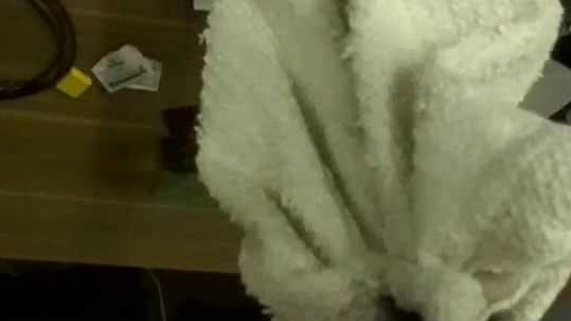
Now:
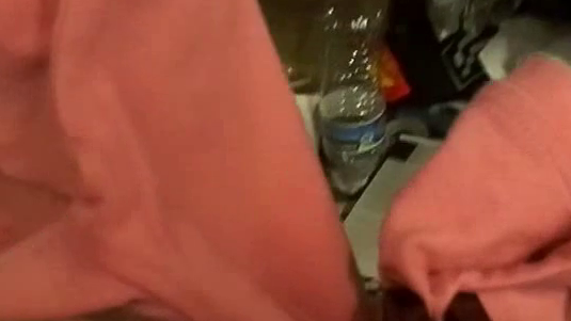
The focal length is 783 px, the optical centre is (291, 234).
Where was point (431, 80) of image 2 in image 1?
out of view
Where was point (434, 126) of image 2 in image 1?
out of view
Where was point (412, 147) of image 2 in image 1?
out of view
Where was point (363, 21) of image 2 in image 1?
out of view
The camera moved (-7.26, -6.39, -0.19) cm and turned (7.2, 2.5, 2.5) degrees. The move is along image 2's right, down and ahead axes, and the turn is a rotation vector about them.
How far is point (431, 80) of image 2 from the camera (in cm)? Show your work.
Match in image 1: out of view, so can't triangulate
Depth by eye ≈ 77.8 cm
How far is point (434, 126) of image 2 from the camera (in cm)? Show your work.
Match in image 1: out of view, so can't triangulate
Depth by eye ≈ 81.3 cm
